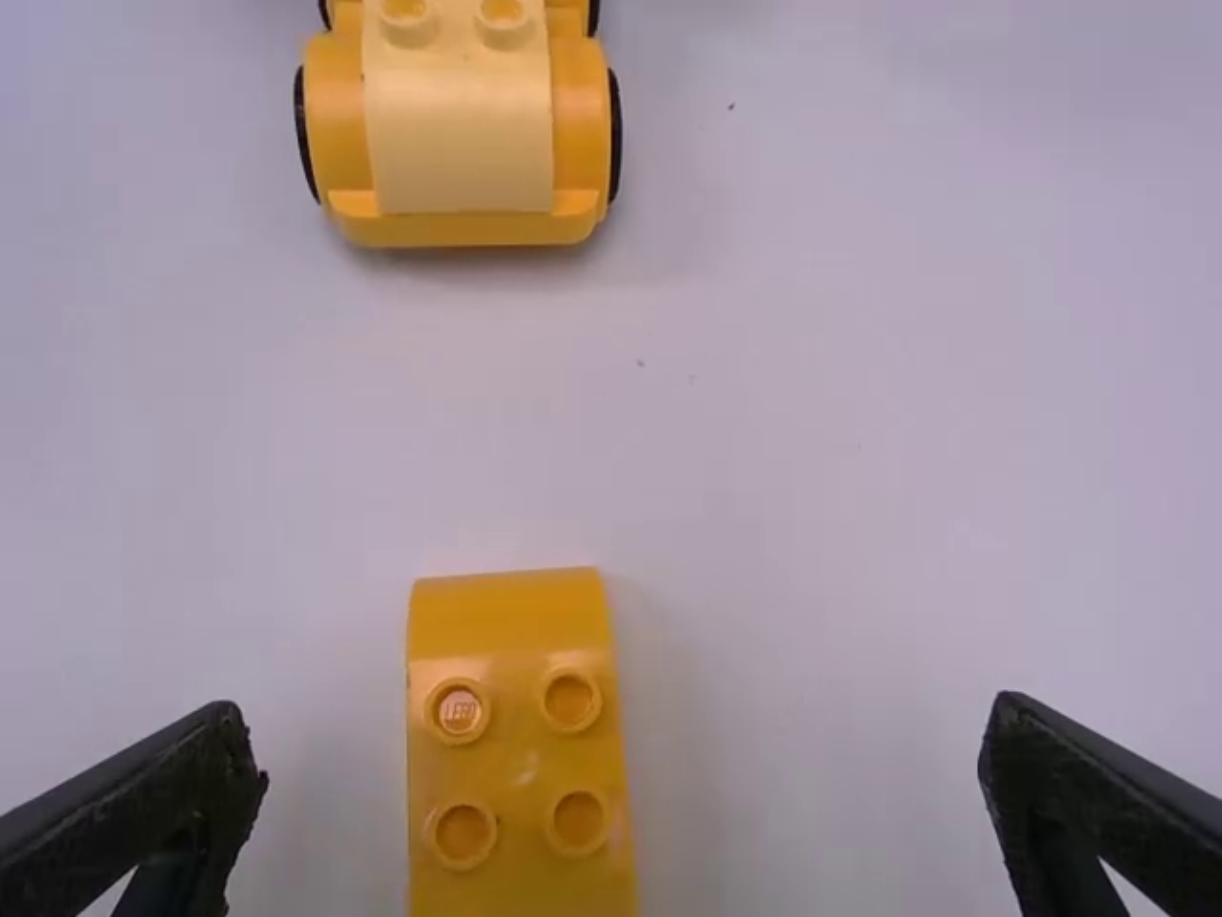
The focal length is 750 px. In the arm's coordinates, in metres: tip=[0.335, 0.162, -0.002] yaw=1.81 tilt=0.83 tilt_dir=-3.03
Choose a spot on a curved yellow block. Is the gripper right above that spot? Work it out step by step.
Curved yellow block: pixel (512, 747)
Going straight down, the gripper lands at: (607, 743)
Offset right in the image ~ -0.012 m
Offset up in the image ~ 0.000 m
Image right, in the arm's axes = (cos(yaw), sin(yaw)) = (cos(1.81), sin(1.81)) = (-0.237, 0.972)
Image up, in the arm's axes = (-sin(yaw), cos(yaw)) = (-0.972, -0.237)
Move = offset right * image right + offset up * image up = -0.012 * (-0.237, 0.972) + 0.000 * (-0.972, -0.237) = (0.003, -0.012) m
Goal = tip + move = (0.335, 0.162) + (0.003, -0.012) = (0.338, 0.150) m
Length of the move = sqrt(0.003**2 + (-0.012)**2) = 0.012 m
Lined up (within 0.02 m)? 0.012 < 0.02, so yes
